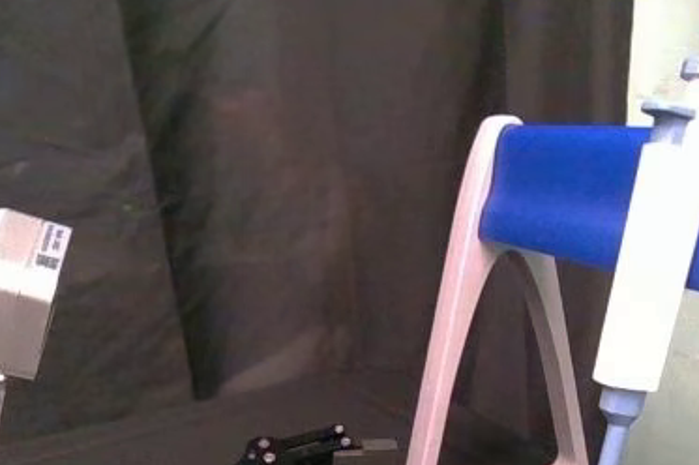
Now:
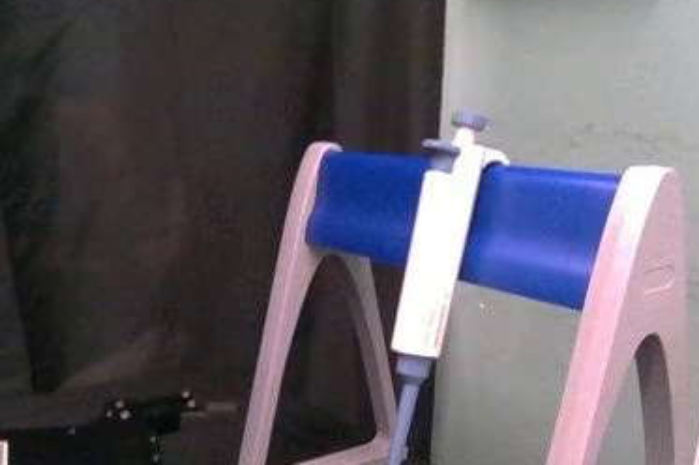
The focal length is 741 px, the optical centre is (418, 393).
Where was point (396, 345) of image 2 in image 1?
[600, 375]
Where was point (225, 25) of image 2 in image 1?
out of view
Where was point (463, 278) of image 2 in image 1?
[693, 286]
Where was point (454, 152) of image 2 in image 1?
[686, 115]
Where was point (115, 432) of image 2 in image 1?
out of view
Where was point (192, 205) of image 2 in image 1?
[352, 196]
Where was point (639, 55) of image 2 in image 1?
out of view
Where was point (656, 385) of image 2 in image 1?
out of view
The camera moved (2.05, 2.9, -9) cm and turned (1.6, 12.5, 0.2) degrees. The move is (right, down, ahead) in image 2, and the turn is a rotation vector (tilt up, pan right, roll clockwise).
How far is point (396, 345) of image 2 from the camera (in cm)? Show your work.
Same point in image 1: (600, 375)
Lens distortion: small
With the camera's turn undone = (600, 375) rotated by (-1.6, -12.5, -0.2) degrees = (435, 396)
Disparity in y = 396 - 345 = 51 px
Pixels from centre = 396 - 393 = 3 px
Depth = (focal length * move down - pixels from centre * move ahead) / disparity = (741 * 2.9 - 3 * (-9)) / 51 = (2148.9 - (-27)) / 51 = 2175.9 / 51 = 42.7 cm
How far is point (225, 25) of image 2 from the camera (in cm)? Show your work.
Same point in image 1: out of view, so can't triangulate
Estimated depth ~ 78.0 cm
